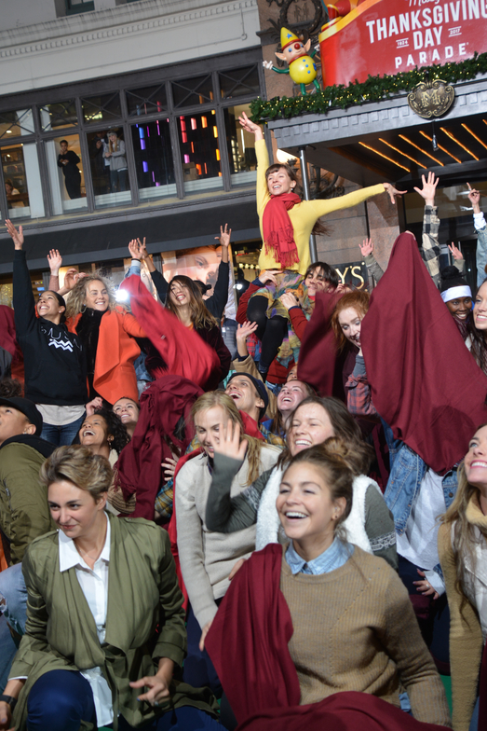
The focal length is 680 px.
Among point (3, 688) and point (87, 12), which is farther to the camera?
point (87, 12)

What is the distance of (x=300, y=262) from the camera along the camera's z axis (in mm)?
6264

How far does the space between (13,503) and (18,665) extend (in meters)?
0.91

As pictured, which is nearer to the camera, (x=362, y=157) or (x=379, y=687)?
(x=379, y=687)

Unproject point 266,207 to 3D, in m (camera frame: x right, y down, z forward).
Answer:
(0.21, -1.46, 6.24)

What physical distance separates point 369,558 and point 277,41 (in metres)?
11.5

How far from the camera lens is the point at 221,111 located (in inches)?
515

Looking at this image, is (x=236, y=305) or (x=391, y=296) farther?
(x=236, y=305)

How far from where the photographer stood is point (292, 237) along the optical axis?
6.17m

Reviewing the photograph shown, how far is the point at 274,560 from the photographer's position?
99.5 inches

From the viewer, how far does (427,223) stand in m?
5.31

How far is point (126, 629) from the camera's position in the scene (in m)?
2.88

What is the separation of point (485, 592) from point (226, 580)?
1.34 meters

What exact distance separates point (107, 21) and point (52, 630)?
1323 centimetres

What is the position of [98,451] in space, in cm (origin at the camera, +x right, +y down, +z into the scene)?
(-98, 58, 462)

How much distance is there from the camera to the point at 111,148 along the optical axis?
548 inches

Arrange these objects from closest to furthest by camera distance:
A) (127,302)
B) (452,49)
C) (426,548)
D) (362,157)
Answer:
(426,548), (127,302), (452,49), (362,157)

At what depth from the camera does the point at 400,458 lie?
358 centimetres

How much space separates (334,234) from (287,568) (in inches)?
359

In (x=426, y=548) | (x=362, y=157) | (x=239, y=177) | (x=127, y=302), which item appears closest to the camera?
(x=426, y=548)

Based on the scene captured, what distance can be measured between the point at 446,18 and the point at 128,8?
8.08 m

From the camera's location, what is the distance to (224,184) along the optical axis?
1324cm

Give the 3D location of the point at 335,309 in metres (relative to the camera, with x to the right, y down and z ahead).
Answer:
(0.59, -0.36, 4.34)
